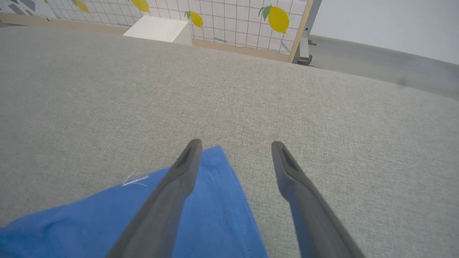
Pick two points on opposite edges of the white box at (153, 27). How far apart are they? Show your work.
True size ≈ 24.3 cm
Opposite edges: (133, 25), (190, 33)
Size in pixels = √((190 - 133)² + (33 - 25)²) = 58 px
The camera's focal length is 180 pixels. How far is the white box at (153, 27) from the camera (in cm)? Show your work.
Depth = focal length × true size / size in pixels = 180 × 24.3 / 58 = 75.4 cm
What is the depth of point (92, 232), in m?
0.140
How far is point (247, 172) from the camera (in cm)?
17.7
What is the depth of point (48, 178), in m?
0.168
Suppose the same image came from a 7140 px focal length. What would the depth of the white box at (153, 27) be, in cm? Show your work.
Depth = focal length × true size / size in pixels = 7140 × 24.3 / 58 = 2991.4 cm
